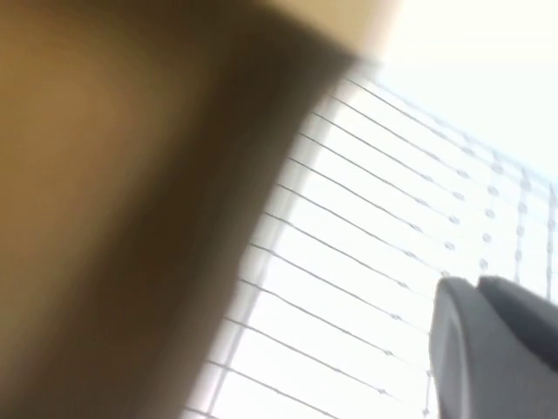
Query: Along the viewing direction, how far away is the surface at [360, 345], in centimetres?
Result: 49.5 centimetres
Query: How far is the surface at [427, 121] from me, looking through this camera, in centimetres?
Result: 68.4 centimetres
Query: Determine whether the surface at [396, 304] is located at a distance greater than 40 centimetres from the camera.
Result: yes
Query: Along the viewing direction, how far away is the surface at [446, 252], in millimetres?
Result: 588 millimetres
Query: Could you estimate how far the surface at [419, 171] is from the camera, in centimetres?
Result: 63.6 centimetres
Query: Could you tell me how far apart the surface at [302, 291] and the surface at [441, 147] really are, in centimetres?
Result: 29.8 centimetres
